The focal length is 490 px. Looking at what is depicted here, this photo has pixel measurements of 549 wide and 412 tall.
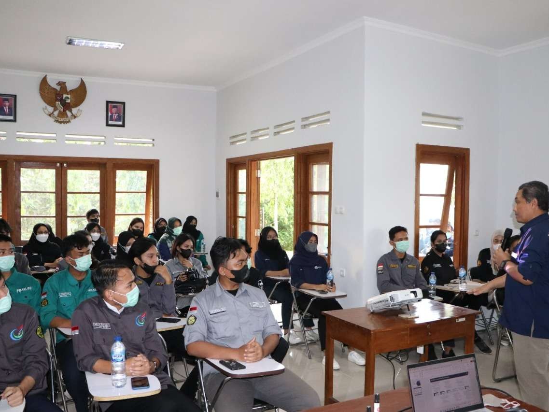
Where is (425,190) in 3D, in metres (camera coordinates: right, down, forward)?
(1.97, -0.20, 6.33)

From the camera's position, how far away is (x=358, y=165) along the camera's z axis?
5.59 metres

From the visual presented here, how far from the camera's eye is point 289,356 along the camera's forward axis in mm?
5069

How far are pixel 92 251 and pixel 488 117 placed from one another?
5.92 m

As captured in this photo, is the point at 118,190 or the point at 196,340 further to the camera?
the point at 118,190

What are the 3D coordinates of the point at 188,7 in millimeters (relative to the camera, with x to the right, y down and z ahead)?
(-942, -2170, 5299)

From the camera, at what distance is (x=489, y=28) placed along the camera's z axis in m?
5.69

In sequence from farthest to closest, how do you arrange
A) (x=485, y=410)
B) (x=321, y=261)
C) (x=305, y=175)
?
(x=305, y=175), (x=321, y=261), (x=485, y=410)

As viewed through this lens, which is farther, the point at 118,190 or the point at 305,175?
the point at 118,190

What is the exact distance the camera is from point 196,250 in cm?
870

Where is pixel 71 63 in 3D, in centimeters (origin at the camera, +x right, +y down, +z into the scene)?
(-322, -226, 772)

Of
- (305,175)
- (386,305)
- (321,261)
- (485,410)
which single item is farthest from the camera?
(305,175)

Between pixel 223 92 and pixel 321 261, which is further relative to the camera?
pixel 223 92

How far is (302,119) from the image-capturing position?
6689mm

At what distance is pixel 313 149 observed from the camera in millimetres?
6423

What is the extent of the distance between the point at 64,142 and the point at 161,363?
6733 millimetres

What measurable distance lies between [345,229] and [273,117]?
7.81ft

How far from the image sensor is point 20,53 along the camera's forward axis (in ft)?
23.4

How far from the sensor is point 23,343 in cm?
267

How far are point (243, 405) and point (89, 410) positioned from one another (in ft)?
2.70

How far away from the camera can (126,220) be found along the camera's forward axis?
9073 millimetres

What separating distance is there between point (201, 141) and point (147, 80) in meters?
1.47

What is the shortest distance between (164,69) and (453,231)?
5183 millimetres
